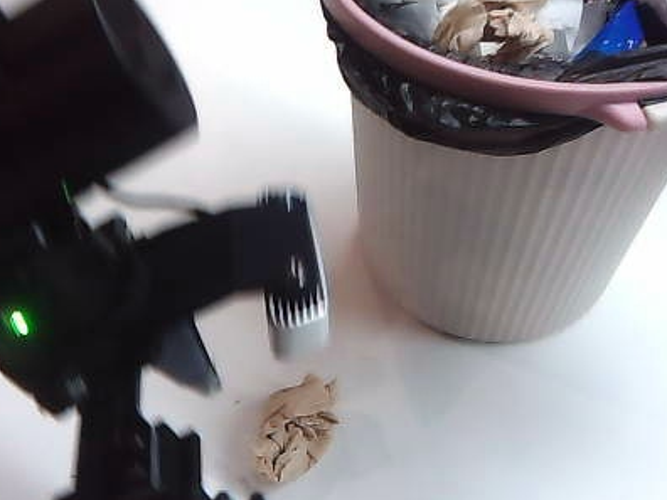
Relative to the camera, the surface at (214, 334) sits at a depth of 0.557 m.
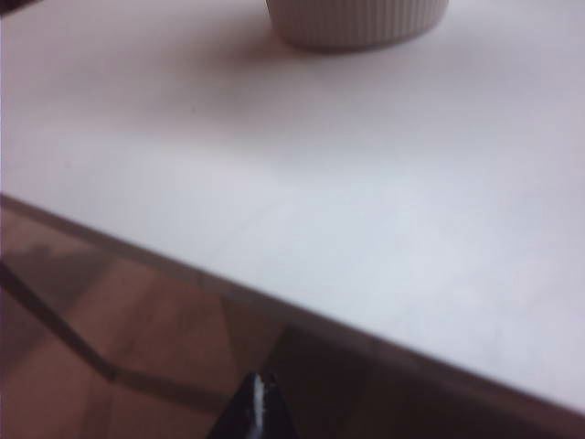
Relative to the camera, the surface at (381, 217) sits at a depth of 0.240 m.
